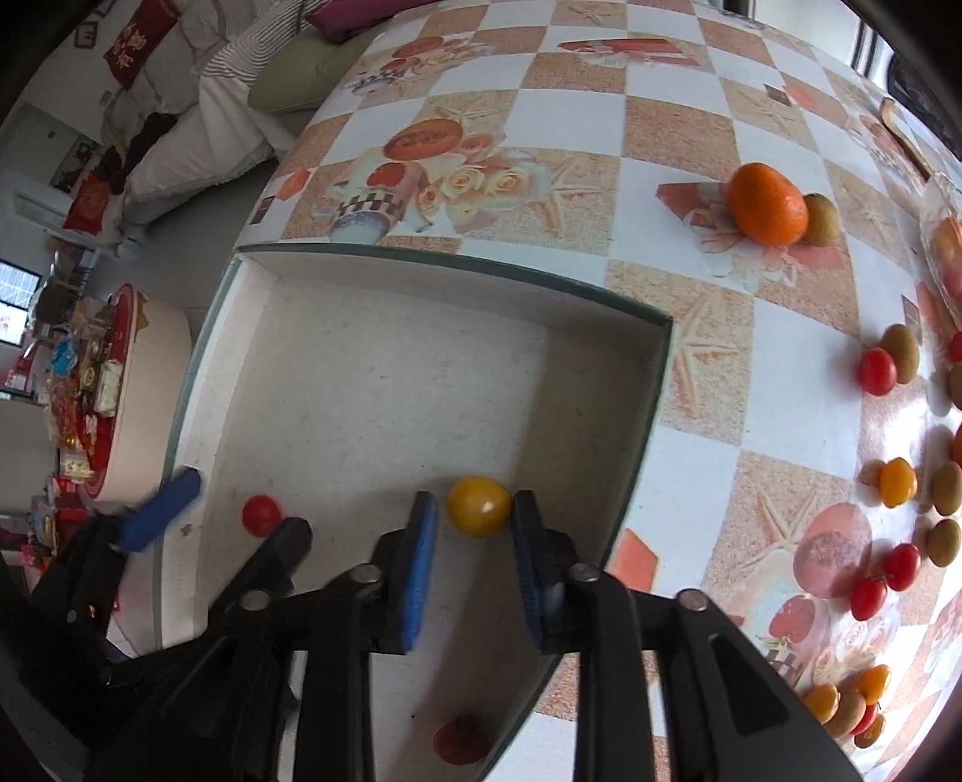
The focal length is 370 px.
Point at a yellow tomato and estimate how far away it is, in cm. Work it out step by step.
Location: (479, 503)
Opposite edges: (447, 506), (510, 506)
Size in the image = 510 - 447 = 63 px
True size: about 2.0 cm
Distance = focal length * true size / size in the image = 370 * 2.0 / 63 = 11.7 cm
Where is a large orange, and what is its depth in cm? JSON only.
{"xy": [759, 213], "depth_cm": 9.6}
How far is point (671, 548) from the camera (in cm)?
11.3
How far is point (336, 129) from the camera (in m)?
0.208
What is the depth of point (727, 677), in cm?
4.4
